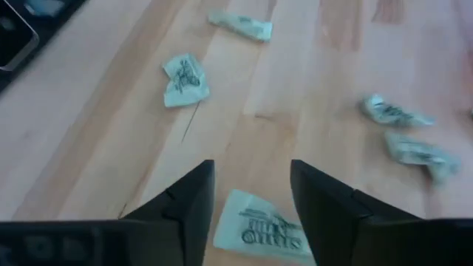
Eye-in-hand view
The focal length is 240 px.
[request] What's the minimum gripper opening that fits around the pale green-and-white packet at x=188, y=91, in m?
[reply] Around 0.029 metres
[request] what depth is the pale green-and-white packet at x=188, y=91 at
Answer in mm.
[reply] Around 179 millimetres
